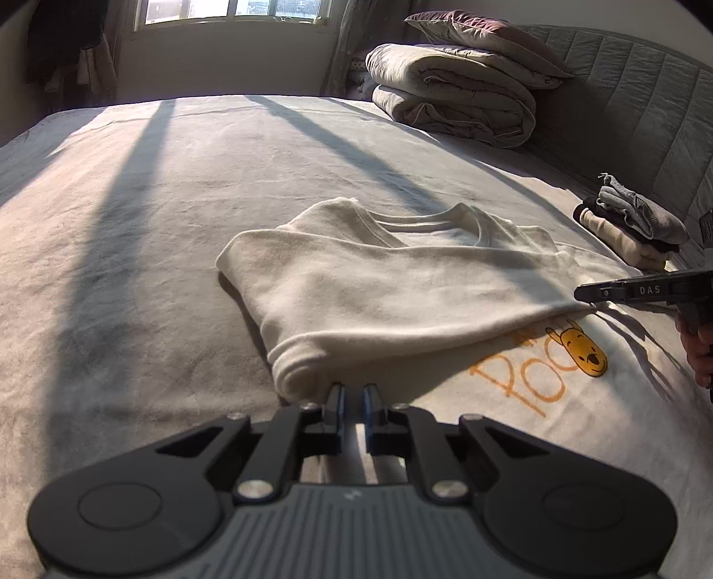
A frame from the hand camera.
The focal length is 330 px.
**Question:** Find the distance between the cream sweatshirt at pixel 401,285 and the camera. In mm, please.
**Answer:** 230

**Question:** If you measured straight from point 431,332 to the wide bed at pixel 156,214 with a ruler, what would you get (mm)?
**Answer:** 266

**Question:** Compare the depth of the wide bed at pixel 156,214 and point 589,186. Which is farther?
**Answer:** point 589,186

**Question:** Next, the distance between point 589,186 and the cream sweatshirt at pixel 401,285. In mm, please.
**Answer:** 961

**Question:** Measure the straight-line distance from point 137,179 to point 164,120. In mm, please.
**Answer:** 491

**Question:** How far do you reckon point 347,156 is from point 557,275 (mm)?
**Answer:** 363

**Question:** quick q: point 431,332 under 100 millimetres from the cam? Write 1 for yes and 0 for no.
**Answer:** 0

